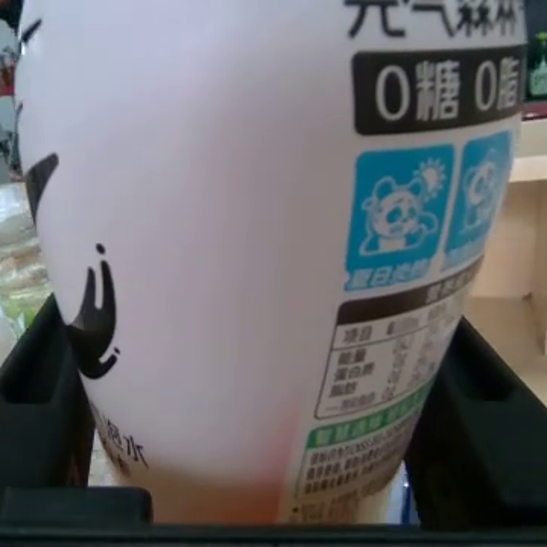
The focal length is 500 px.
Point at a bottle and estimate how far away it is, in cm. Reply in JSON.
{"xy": [236, 243], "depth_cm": 5.6}
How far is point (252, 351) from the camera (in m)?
0.063
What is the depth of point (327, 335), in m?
0.062
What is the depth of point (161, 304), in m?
0.062
